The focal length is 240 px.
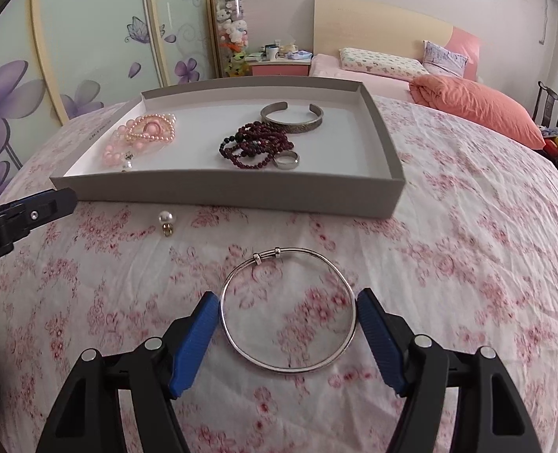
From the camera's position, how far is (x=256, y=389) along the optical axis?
94 mm

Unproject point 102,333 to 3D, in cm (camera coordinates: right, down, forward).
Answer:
(-11.0, 6.5, 10.9)

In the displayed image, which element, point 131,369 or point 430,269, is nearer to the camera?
point 131,369

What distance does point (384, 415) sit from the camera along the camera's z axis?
0.080 m

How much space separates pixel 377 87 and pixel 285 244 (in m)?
1.396

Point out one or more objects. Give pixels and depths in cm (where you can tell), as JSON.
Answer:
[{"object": "dark red bracelet", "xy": [255, 145]}, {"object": "cuff", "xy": [293, 114], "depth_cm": 25.4}, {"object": "pearl earring", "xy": [166, 220], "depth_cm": 15.3}, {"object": "grey tray", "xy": [226, 195], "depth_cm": 15.6}, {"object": "ring", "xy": [287, 161]}, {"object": "silver bangle", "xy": [289, 310]}]

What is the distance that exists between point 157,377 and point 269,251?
9.5cm

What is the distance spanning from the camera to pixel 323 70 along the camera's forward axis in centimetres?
134.4

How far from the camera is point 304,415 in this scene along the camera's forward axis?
0.085 m

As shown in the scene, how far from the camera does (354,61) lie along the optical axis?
1.306m

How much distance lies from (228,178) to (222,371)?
108 mm

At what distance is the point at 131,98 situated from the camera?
103.8 centimetres

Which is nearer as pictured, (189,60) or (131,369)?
(131,369)

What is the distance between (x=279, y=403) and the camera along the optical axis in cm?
8.9

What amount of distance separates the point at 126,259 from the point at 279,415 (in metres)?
0.135

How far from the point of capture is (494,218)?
151 millimetres

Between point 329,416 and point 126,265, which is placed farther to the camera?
point 126,265

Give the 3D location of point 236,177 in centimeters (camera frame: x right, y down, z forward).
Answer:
(-2.5, -2.9, 14.2)
